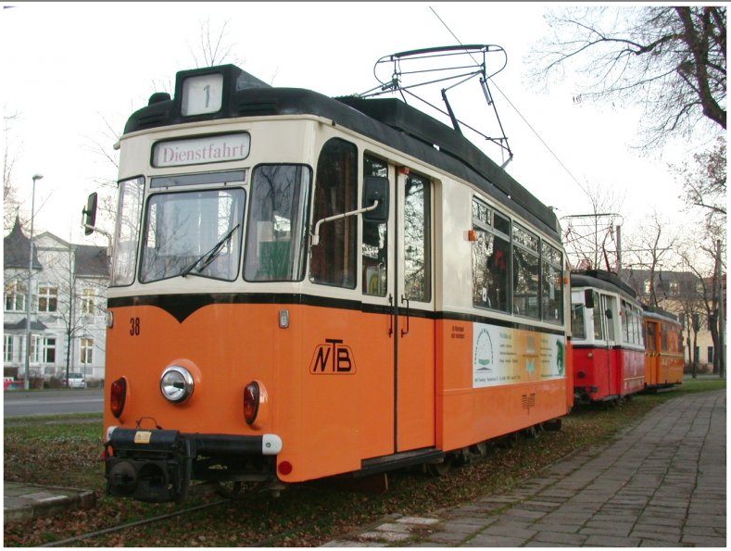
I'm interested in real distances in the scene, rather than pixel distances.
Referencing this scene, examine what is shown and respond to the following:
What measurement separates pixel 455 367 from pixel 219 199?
3.05m

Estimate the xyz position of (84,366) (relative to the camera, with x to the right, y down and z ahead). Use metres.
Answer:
(-18.62, 6.02, 56.14)

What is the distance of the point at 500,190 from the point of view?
34.4 feet

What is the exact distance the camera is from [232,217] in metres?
6.35

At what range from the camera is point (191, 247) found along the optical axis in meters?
6.48

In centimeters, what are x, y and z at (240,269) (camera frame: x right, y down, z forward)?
(-92, -5, 626)

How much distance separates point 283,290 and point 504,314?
4.48 m

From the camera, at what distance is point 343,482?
7.24 meters

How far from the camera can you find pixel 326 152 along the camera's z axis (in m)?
6.55

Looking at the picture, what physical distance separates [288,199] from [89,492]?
129 inches

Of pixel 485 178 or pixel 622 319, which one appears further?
pixel 622 319

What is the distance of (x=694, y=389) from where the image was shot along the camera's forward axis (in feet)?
121

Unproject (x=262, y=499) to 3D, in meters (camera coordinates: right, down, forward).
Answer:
(-0.93, 2.04, 7.69)

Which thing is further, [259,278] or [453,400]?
[453,400]

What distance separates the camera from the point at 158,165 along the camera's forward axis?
22.0ft

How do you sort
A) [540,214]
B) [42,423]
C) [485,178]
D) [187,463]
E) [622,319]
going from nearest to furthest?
[187,463]
[485,178]
[540,214]
[42,423]
[622,319]

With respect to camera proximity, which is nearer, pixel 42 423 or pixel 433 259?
pixel 433 259

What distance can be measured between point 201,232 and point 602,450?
8374 millimetres

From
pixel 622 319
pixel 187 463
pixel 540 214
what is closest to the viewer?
pixel 187 463

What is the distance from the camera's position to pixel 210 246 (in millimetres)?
6390

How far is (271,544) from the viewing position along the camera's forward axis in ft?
20.2

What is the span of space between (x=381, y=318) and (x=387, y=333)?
169mm

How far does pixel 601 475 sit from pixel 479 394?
2.14 m
